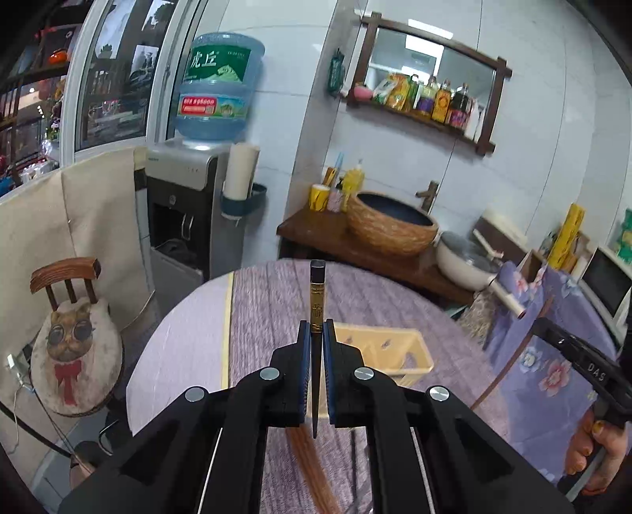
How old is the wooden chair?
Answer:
Can't tell from the photo.
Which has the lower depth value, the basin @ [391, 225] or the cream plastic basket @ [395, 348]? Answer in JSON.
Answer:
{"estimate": "cream plastic basket"}
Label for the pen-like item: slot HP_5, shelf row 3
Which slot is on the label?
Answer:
Slot HP_5
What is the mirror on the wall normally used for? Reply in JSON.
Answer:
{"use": "seeing your reflection"}
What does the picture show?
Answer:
A black gripper holds a dark pen-like object with a gold band over a round table, in a tiled room with a water dispenser, a chair, a mirror and a woven-look basin.
